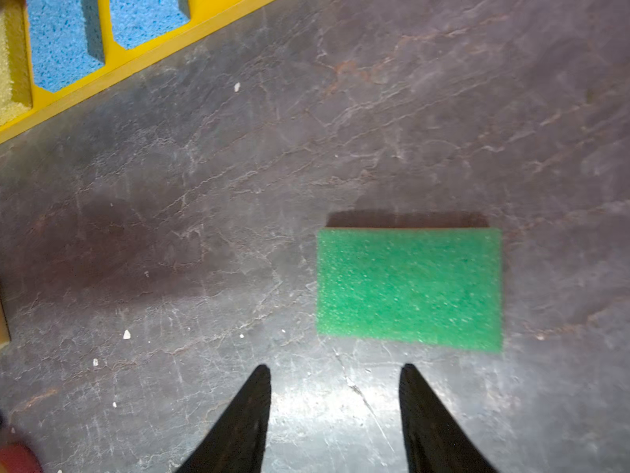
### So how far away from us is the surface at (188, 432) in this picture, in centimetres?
around 24.0 cm

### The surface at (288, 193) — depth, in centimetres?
around 21.9 cm

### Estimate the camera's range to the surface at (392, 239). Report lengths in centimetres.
around 17.3 cm

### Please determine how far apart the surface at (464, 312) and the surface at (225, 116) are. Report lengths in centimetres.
around 23.8 cm

